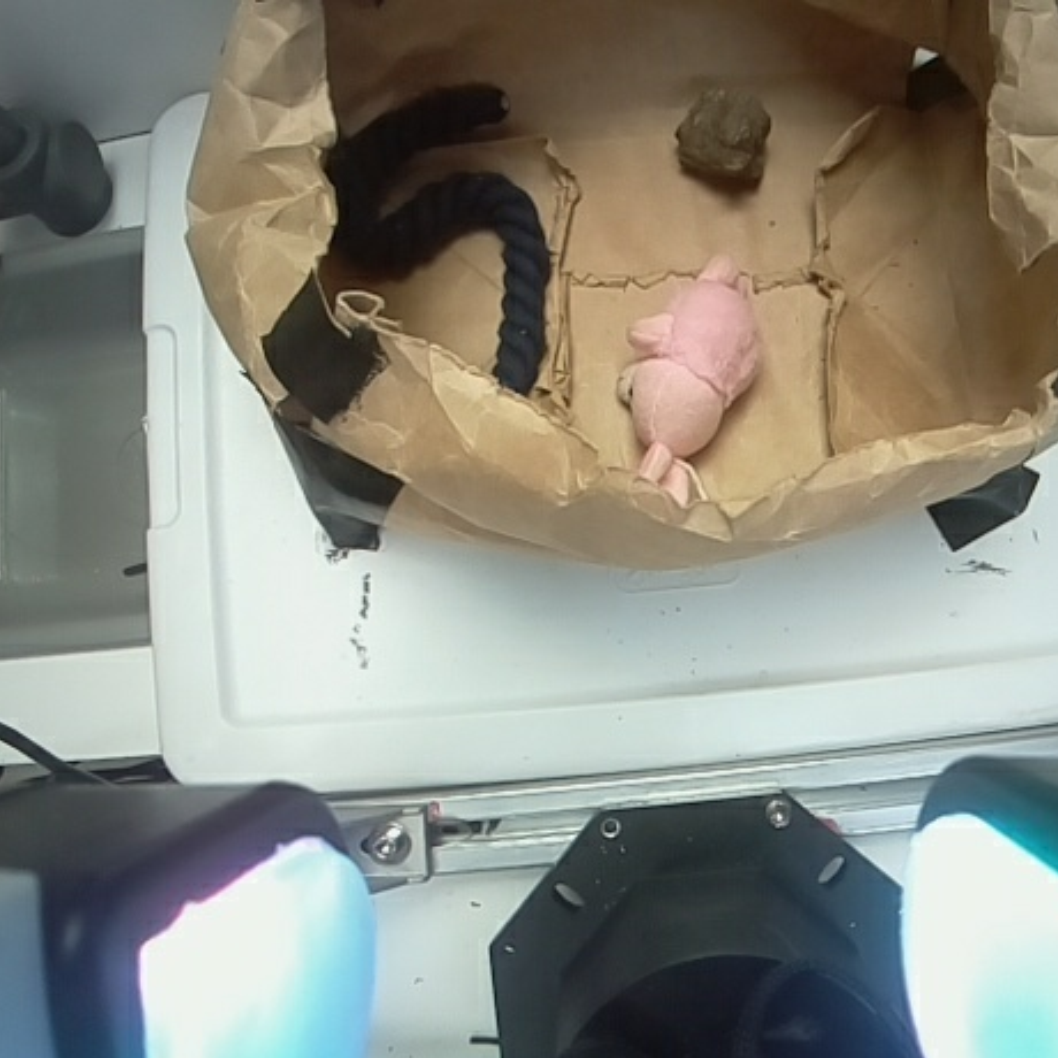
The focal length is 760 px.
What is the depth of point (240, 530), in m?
0.29
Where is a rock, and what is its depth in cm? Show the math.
Location: (723, 134)
Opposite edges: (677, 129), (767, 144)
Span in pixels = sqrt((767 - 677)^2 + (144 - 129)^2) = 91 px
Physical span: about 3.5 cm
Depth = focal length * physical span / span in pixels = 760 * 3.5 / 91 = 29.2 cm
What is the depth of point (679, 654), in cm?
28.5
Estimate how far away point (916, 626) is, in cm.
28.4
